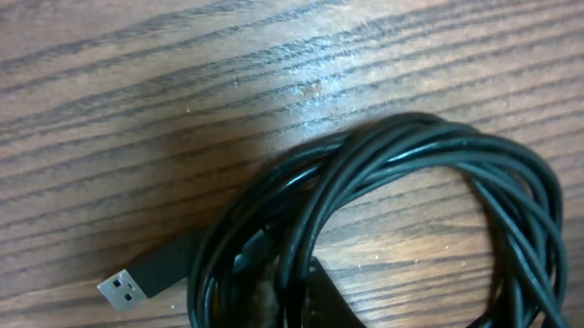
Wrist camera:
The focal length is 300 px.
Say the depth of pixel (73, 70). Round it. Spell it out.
Nine centimetres.
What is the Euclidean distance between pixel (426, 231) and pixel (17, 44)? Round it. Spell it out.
Fifteen centimetres.
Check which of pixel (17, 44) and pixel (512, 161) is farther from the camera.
Pixel (512, 161).
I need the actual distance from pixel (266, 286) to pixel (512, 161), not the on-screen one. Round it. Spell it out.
Ten centimetres.
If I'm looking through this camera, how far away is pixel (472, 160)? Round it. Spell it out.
Eleven centimetres.
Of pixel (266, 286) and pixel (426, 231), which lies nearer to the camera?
Pixel (266, 286).
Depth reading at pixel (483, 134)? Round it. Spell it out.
Eleven centimetres.
